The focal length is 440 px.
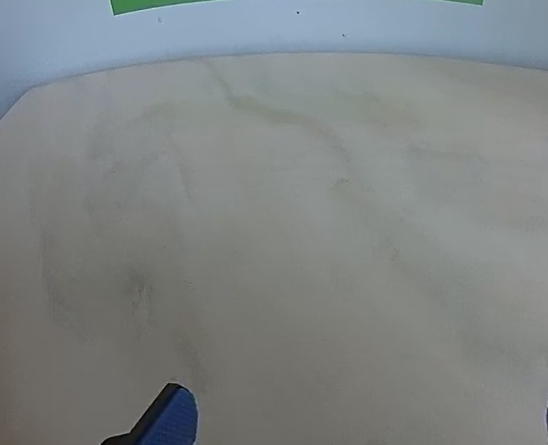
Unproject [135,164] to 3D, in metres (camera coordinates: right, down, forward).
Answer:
(-0.128, -0.055, 0.390)

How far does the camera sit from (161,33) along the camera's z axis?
1.759ft

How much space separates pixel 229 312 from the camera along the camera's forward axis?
0.878 feet

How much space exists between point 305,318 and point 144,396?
4.23 inches

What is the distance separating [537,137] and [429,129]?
11.0 centimetres

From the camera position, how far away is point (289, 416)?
0.216 m

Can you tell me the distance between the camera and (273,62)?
50.6 centimetres

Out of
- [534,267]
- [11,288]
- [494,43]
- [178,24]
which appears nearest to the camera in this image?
[534,267]

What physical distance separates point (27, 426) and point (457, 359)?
0.271m

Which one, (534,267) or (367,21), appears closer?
(534,267)

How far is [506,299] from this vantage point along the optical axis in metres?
0.248

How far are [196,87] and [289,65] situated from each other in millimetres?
109

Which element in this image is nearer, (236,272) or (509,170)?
(236,272)

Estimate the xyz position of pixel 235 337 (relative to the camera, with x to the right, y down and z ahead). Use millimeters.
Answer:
(-24, 67, 255)

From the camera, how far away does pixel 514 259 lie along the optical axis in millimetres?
268

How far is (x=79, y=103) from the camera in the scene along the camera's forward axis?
19.95 inches

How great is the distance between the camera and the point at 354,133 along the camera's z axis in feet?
1.265

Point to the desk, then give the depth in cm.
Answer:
(371, 257), 28.5 cm
